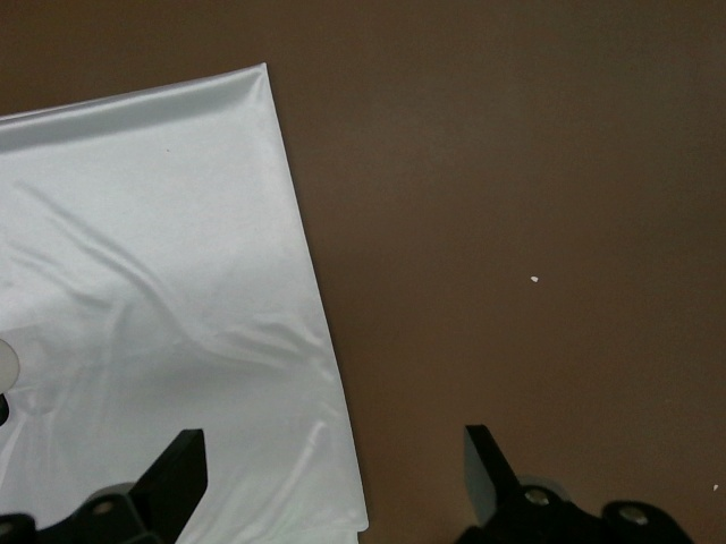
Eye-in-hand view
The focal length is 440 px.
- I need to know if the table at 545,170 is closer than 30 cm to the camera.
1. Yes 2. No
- 2
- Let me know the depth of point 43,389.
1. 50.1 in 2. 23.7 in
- 2
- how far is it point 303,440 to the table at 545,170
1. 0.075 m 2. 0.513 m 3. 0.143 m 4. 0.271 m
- 2
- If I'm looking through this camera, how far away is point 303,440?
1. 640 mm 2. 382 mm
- 1
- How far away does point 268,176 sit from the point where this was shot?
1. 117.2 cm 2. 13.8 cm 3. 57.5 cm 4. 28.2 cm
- 3
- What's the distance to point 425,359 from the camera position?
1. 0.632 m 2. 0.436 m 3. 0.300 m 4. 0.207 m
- 1
